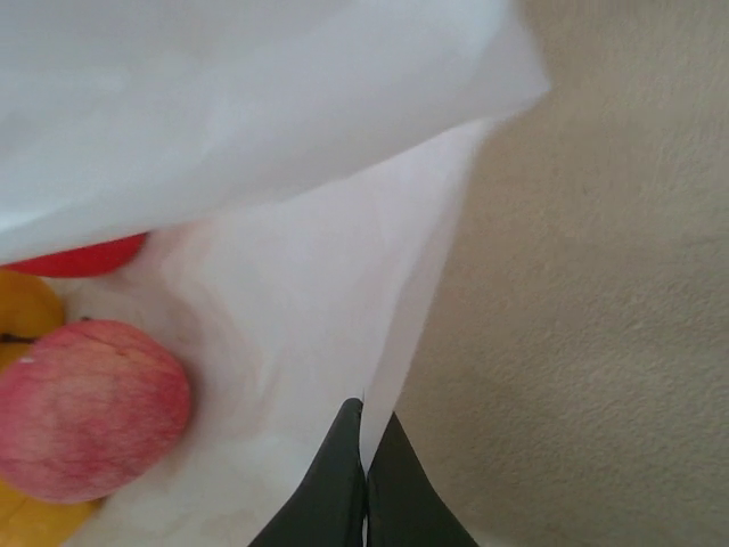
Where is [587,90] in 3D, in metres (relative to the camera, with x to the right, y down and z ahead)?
(0.049, -0.039, 0.098)

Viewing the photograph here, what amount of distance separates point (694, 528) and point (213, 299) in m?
0.159

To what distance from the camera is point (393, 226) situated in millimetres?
131

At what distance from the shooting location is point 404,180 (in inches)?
5.09

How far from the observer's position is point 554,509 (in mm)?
92

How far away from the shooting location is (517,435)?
0.098 m

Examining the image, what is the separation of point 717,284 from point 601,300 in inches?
0.74

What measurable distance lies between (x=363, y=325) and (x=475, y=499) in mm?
54

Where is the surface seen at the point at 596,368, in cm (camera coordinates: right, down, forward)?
(4.8, 2.0, 9.0)

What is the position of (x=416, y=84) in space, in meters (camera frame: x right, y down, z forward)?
(0.016, -0.054, 0.130)

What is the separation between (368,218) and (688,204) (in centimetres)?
8.0

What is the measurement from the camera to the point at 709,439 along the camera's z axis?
0.257 ft

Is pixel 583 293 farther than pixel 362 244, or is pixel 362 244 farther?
pixel 362 244

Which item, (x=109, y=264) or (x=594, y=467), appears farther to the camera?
(x=109, y=264)

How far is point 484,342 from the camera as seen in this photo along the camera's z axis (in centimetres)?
10.5

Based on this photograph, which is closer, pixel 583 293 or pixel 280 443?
pixel 583 293

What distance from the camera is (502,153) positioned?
108mm

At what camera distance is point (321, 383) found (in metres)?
0.141

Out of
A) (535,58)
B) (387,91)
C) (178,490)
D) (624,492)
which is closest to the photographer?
(624,492)

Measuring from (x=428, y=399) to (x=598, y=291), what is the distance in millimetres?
47

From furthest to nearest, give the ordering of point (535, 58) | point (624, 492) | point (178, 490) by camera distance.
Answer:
point (178, 490)
point (535, 58)
point (624, 492)

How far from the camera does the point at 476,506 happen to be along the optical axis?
0.102 m
